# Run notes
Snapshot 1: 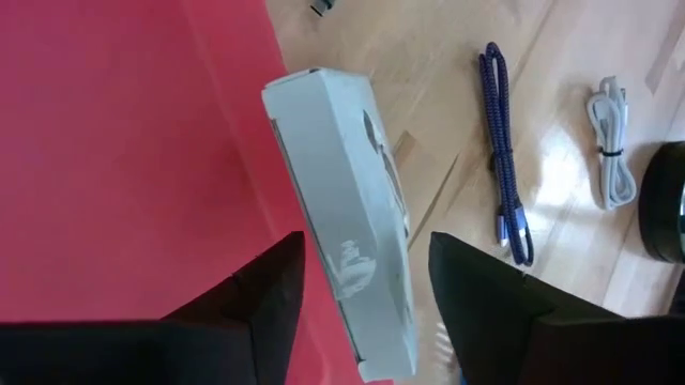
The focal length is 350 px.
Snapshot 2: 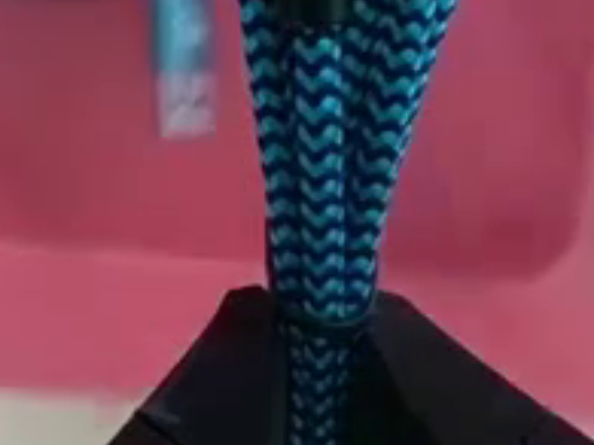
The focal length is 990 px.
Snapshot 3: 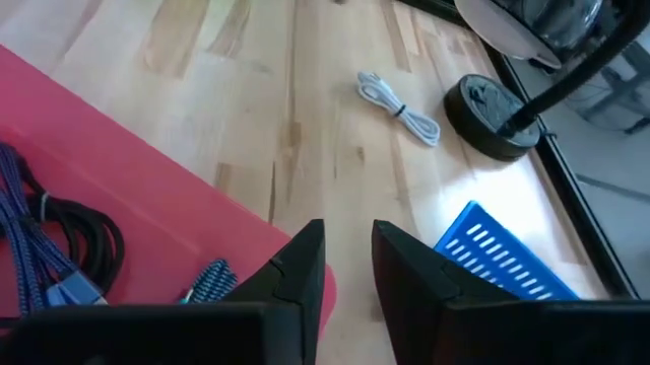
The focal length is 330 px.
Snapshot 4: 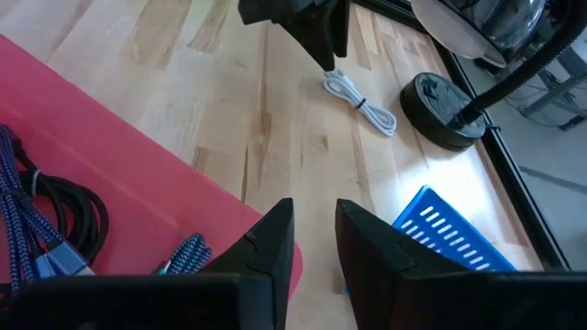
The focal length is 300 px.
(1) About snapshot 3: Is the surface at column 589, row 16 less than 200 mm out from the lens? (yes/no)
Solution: no
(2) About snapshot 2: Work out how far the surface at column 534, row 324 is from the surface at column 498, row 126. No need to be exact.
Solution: Close to 48 mm.
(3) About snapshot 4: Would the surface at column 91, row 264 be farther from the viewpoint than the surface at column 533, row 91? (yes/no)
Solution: no
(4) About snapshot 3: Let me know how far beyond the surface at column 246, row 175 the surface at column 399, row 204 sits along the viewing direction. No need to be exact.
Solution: 43 mm more distance.
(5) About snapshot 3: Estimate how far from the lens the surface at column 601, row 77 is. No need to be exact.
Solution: 2860 mm from the camera.
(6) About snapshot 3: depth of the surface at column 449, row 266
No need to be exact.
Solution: Around 71 mm.
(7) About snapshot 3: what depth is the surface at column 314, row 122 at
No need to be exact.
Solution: Estimated at 324 mm.
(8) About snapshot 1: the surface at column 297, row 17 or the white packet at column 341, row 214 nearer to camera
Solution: It's the white packet at column 341, row 214.
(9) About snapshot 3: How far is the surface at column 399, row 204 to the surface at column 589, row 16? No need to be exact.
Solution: roughly 207 mm
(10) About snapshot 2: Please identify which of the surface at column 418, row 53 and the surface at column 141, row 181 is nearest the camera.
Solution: the surface at column 418, row 53
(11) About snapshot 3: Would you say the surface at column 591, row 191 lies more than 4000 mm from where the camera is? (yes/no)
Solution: no
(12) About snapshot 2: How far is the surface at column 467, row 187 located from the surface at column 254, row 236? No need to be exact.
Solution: I get 51 mm.
